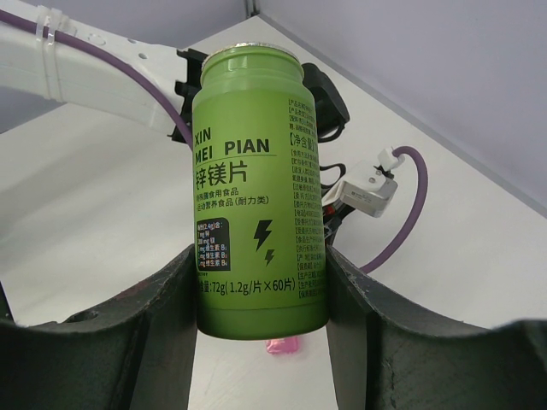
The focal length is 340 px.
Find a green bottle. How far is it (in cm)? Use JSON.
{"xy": [256, 170], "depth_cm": 10.9}
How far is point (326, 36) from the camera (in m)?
0.721
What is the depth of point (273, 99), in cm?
11.4
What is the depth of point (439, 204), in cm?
53.0
